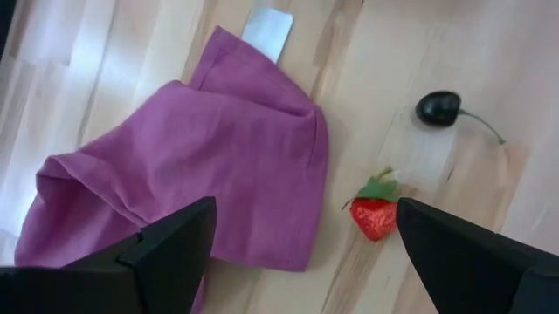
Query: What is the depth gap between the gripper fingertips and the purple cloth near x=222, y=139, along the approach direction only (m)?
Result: 0.112 metres
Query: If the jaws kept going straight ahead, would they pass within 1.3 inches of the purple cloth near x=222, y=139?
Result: No
